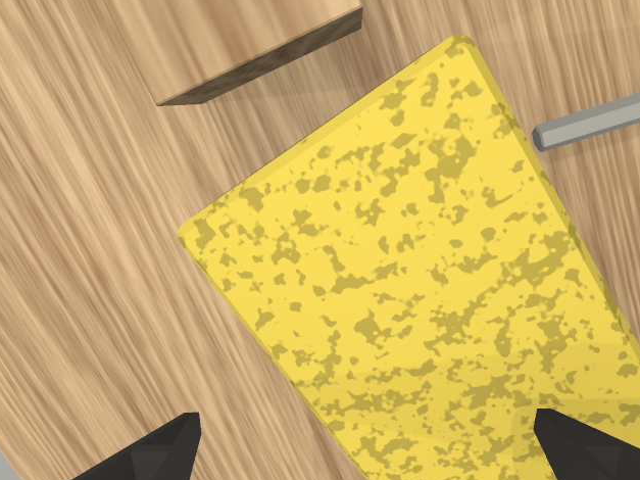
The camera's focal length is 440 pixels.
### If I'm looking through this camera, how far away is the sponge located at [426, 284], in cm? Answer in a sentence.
That's 9.2cm.

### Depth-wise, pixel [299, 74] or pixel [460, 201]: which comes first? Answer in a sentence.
Pixel [460, 201] is closest.

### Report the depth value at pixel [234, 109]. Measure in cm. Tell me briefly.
11.5cm or so.

